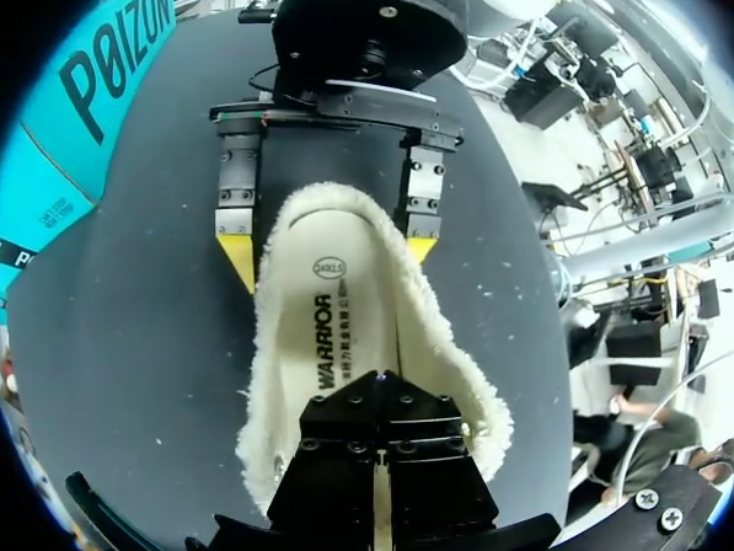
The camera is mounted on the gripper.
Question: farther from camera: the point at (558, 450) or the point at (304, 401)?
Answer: the point at (558, 450)

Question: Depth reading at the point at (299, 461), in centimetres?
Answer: approximately 6.3 cm

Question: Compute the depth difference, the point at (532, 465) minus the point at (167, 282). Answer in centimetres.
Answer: approximately 3.7 cm

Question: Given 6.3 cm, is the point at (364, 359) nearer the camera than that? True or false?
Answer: false

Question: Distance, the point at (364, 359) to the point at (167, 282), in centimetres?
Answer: approximately 13.8 cm

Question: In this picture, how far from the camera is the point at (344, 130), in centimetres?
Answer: approximately 19.3 cm

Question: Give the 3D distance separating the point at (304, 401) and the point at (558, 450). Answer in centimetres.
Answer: approximately 29.1 cm

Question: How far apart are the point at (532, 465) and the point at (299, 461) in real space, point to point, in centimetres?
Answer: approximately 26.0 cm

